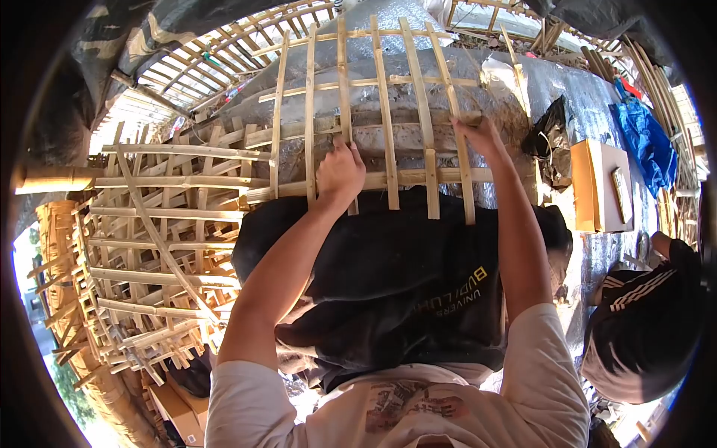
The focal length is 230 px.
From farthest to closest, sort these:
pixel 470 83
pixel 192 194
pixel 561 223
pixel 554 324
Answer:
pixel 192 194, pixel 470 83, pixel 561 223, pixel 554 324

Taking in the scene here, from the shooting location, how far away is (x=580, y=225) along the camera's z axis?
458mm

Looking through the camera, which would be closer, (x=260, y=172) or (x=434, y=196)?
(x=434, y=196)

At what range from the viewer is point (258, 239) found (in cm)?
35.9

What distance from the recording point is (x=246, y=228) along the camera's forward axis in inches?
15.00

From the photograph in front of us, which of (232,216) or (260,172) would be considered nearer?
(232,216)

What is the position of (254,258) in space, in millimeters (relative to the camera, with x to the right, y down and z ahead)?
(-187, 47, 357)

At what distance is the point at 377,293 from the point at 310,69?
1.619ft

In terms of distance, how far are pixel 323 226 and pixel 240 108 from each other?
1.655 ft

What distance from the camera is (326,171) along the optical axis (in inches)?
15.35

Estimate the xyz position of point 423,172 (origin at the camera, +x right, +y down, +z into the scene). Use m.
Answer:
(0.113, -0.113, 0.421)

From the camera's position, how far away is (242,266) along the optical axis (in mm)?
369

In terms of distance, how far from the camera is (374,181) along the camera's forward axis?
0.428m

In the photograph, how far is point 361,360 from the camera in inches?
12.80

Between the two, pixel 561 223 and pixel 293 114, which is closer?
pixel 561 223

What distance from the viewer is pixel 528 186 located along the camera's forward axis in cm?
48.9

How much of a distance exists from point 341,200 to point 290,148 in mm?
272

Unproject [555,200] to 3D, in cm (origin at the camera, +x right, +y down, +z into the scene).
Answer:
(52.8, -8.5, 46.8)

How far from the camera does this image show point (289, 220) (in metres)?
0.382

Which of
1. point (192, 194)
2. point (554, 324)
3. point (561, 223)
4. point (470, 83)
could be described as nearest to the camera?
point (554, 324)

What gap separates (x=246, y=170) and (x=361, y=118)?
0.961 feet

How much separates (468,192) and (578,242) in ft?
1.494

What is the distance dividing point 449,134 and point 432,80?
0.133 m
